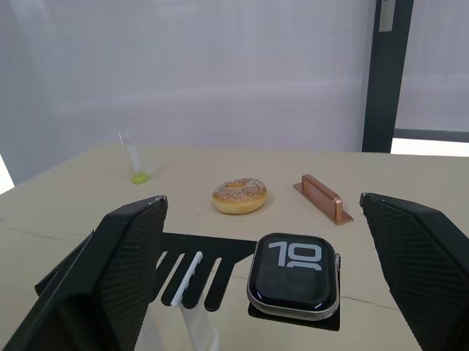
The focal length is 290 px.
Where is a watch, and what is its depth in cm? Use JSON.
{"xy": [293, 275], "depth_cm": 11.6}
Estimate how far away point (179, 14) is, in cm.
78.5
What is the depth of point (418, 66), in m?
0.69
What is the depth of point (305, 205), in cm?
47.1
